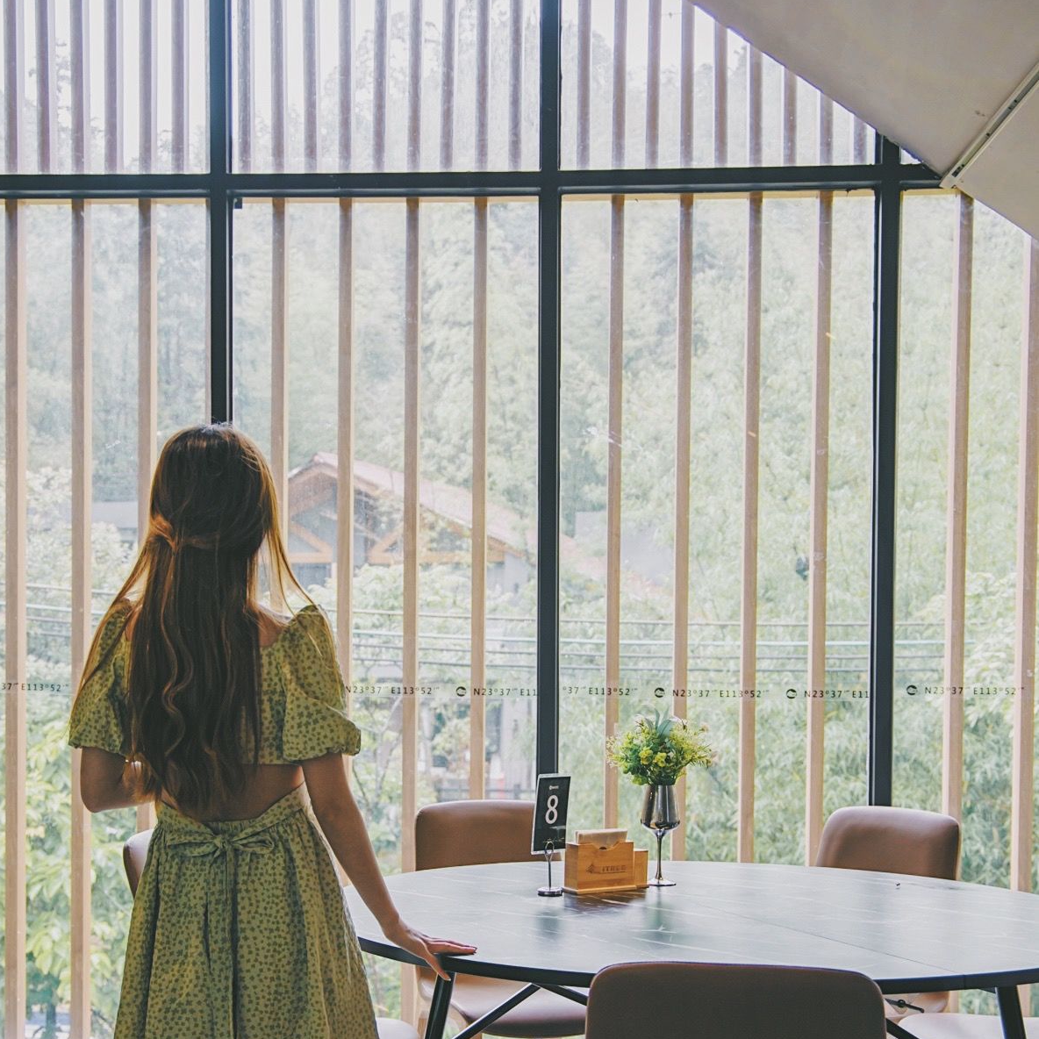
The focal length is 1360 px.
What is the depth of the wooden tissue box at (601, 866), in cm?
311.9
